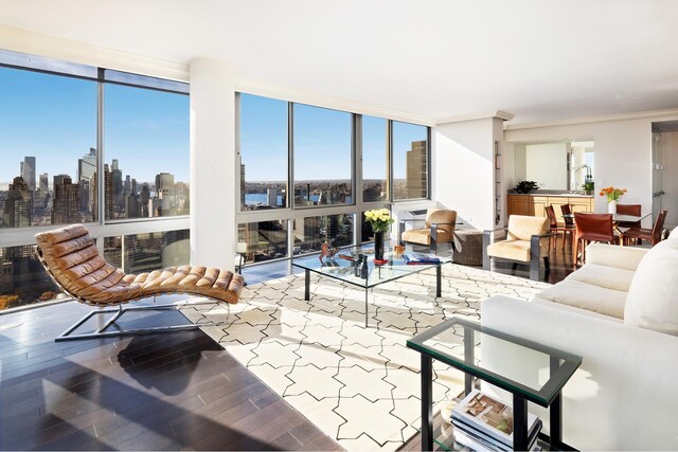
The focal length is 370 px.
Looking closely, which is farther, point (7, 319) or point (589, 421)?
point (7, 319)

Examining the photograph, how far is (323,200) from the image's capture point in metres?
6.39

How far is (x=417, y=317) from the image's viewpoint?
11.6 feet

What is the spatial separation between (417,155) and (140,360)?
7017 mm

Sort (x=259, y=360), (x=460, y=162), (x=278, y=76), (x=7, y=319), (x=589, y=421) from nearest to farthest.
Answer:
1. (x=589, y=421)
2. (x=259, y=360)
3. (x=7, y=319)
4. (x=278, y=76)
5. (x=460, y=162)

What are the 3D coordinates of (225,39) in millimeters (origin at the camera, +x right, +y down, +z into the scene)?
(-1133, -1855, 3684)

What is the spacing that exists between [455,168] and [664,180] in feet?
17.3

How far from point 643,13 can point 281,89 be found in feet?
13.4

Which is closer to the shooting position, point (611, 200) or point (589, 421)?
point (589, 421)

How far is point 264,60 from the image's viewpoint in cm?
430

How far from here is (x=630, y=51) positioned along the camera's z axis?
410cm

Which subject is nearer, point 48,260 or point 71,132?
point 48,260

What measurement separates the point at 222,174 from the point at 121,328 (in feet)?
6.35

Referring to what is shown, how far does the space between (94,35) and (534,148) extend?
1029cm

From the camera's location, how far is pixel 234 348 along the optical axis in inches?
114

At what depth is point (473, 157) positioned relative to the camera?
776 centimetres

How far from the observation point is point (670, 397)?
4.44 ft

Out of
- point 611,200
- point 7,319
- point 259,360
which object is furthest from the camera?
point 611,200

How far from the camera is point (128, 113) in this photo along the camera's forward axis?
4484 mm

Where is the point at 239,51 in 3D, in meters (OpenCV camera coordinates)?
(-1.07, -1.89, 4.01)

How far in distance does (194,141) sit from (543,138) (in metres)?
8.23

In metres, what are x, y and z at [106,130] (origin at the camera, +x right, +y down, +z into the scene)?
(-2.69, -1.10, 4.28)

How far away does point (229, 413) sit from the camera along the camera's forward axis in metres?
2.08
